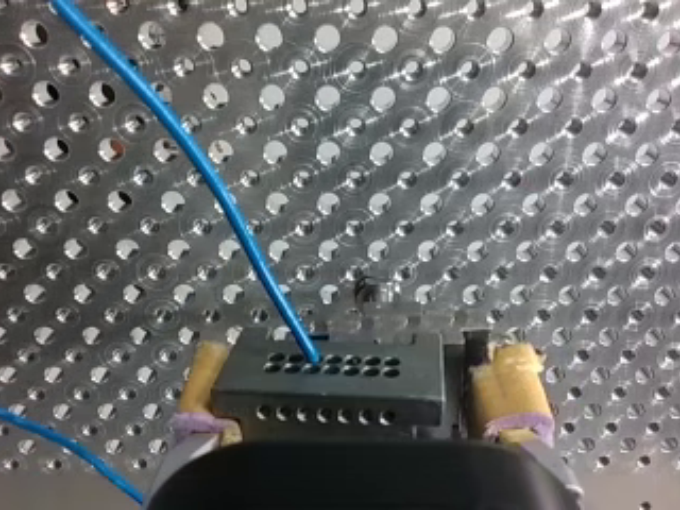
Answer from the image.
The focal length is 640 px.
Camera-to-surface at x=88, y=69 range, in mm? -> Somewhere near 230 mm.
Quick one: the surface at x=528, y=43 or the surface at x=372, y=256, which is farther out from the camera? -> The farther one is the surface at x=372, y=256.
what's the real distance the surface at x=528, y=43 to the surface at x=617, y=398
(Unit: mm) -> Estimated: 167 mm.
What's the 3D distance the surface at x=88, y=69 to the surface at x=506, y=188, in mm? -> It comes to 159 mm.
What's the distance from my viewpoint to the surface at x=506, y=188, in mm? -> It's 249 mm away.
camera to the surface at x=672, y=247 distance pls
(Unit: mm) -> I'd say 260 mm.
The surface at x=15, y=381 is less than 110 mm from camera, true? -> No
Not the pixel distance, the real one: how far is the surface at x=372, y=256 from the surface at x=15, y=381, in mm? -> ~166 mm
